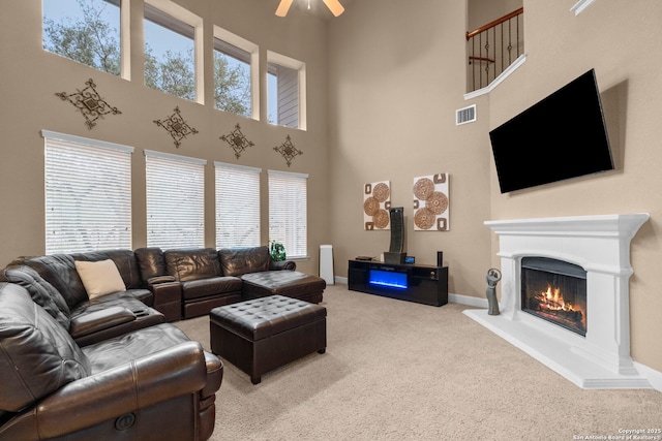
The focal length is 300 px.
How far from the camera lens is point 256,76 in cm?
588

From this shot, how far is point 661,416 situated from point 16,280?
4105 mm

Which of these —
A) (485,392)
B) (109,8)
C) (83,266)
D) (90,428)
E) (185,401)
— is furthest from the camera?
(109,8)

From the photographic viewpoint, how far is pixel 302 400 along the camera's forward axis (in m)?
2.11

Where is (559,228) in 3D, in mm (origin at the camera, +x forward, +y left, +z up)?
(2949, -2246, -81)

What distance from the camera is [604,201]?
2598 millimetres

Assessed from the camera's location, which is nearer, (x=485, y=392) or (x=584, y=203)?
(x=485, y=392)

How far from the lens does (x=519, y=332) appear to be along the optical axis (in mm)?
3244

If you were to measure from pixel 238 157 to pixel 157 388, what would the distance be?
4705 millimetres

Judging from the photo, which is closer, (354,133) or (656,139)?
(656,139)

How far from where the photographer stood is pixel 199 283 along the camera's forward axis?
4.12 meters

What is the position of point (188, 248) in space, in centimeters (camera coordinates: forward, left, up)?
(482, 229, -45)

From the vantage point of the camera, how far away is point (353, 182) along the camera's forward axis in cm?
638

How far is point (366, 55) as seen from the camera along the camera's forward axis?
611 cm

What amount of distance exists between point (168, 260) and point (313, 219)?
308cm

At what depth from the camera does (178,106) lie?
4840 mm

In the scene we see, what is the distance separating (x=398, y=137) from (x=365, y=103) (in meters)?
1.18

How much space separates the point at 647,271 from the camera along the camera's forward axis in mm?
2275

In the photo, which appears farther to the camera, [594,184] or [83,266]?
[83,266]

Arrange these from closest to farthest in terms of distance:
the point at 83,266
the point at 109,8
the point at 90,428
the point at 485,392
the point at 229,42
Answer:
the point at 90,428 < the point at 485,392 < the point at 83,266 < the point at 109,8 < the point at 229,42

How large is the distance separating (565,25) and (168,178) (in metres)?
5.38

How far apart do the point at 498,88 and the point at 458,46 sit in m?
1.08

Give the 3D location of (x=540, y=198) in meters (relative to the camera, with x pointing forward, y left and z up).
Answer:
(3.37, -2.36, 0.24)
